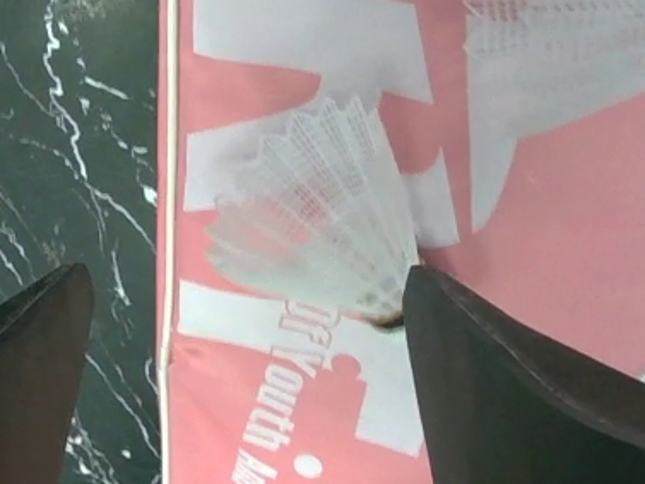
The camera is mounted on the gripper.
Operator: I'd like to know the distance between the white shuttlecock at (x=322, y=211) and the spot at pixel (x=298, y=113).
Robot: roughly 3.3 centimeters
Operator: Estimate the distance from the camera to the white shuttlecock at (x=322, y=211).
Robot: It's roughly 24.0 centimeters from the lens.
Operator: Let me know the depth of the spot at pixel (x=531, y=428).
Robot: Depth: 8.5 centimeters.
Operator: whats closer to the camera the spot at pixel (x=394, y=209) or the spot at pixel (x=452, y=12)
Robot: Looks like the spot at pixel (x=452, y=12).
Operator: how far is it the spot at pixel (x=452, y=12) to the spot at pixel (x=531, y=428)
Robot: Best guess: 14.1 centimeters.
